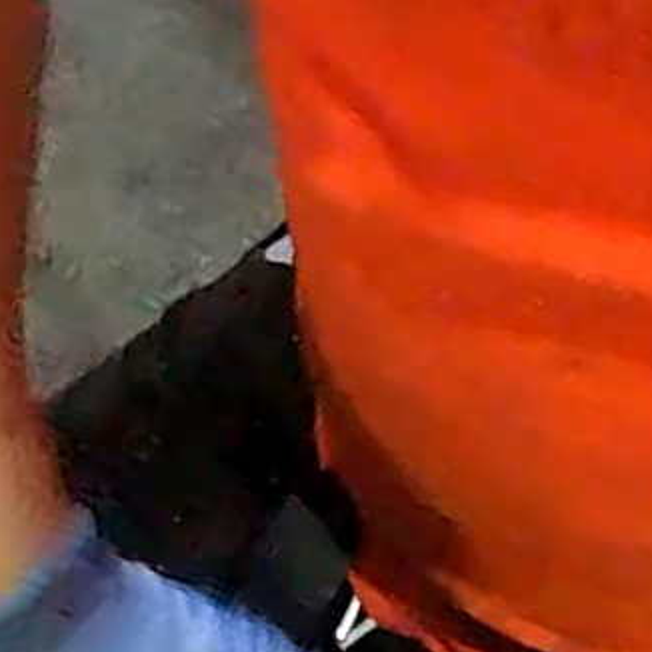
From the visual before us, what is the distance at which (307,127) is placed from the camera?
299mm

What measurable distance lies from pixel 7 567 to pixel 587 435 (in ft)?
0.496

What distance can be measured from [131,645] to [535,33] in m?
0.195

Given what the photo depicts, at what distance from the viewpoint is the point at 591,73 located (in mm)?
226

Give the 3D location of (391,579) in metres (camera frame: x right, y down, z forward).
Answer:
(0.022, 0.086, 0.430)

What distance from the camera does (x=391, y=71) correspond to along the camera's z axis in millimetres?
259

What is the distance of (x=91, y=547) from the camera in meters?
0.338

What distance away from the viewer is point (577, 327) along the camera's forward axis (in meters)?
0.268

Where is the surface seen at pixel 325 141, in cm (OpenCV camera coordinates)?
(0.0, -4.2, 29.6)

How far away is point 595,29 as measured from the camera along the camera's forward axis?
0.220m

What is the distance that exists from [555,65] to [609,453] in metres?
0.101

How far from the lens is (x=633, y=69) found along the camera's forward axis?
22.0cm

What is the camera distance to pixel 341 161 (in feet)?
0.968

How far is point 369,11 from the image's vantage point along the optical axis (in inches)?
10.01

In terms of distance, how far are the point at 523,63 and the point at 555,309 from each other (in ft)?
0.188

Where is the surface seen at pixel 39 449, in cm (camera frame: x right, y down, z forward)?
(-7.5, 3.3, 34.7)

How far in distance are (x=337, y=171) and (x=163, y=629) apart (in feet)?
0.430
